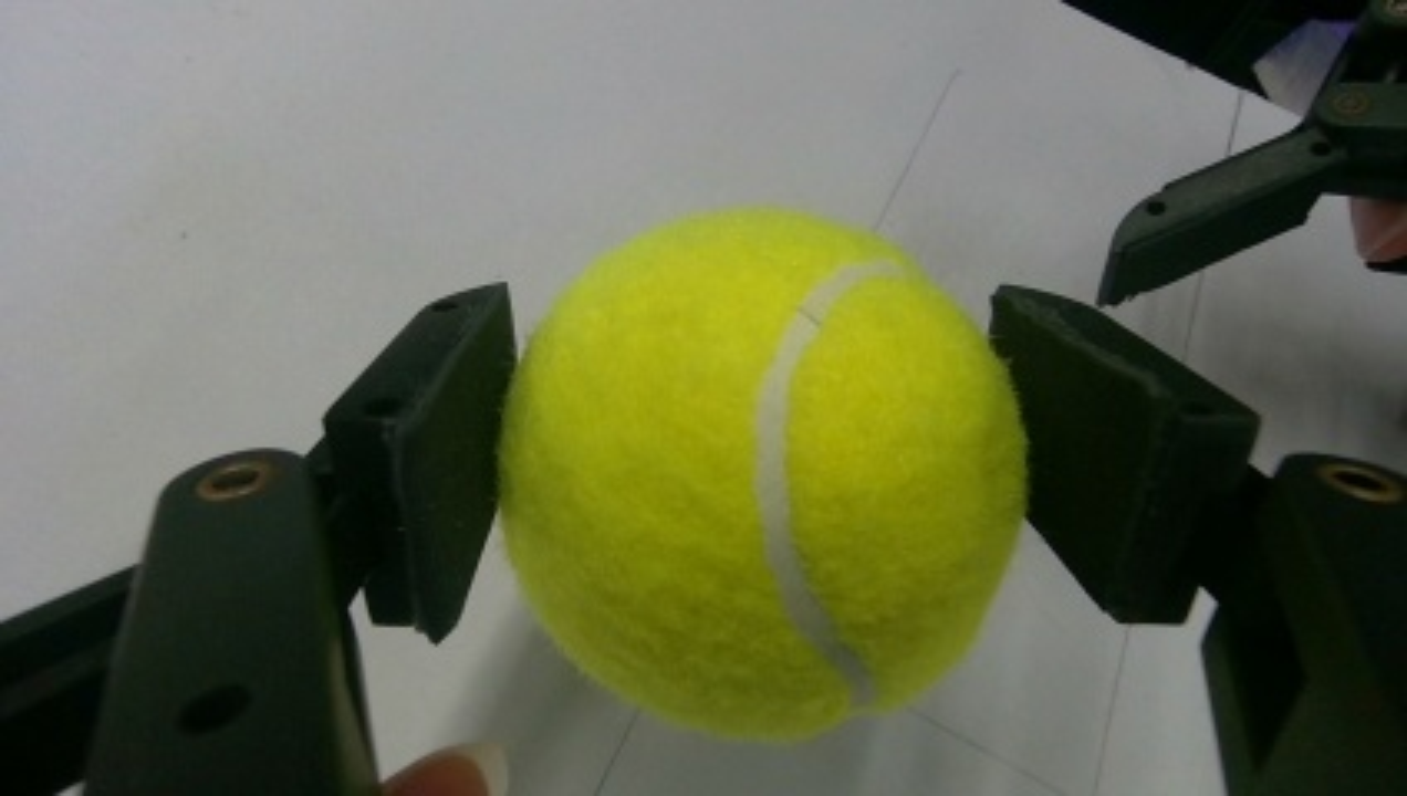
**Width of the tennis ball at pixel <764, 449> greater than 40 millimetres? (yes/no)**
Yes.

